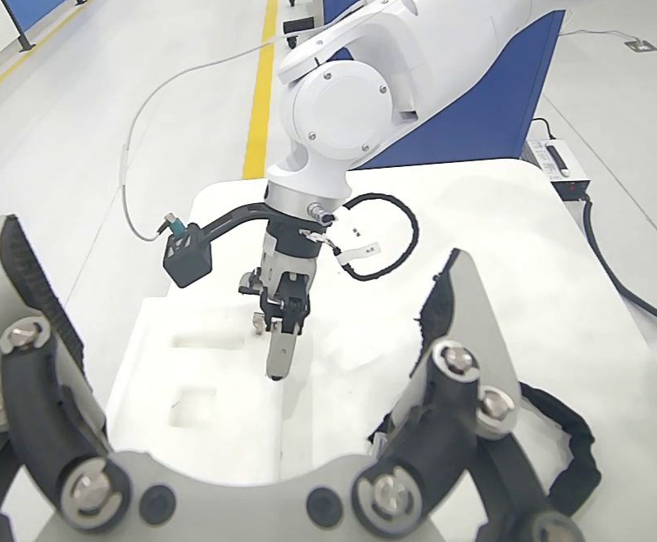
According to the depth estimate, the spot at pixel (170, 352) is 47.8 centimetres from the camera.
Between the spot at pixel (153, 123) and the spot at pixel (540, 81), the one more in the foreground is the spot at pixel (540, 81).
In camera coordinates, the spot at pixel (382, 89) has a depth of 29.6 centimetres.
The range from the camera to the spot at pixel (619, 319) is 53.3 centimetres.
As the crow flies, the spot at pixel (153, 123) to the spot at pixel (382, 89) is 210.9 centimetres.
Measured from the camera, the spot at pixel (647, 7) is 251.3 centimetres away.
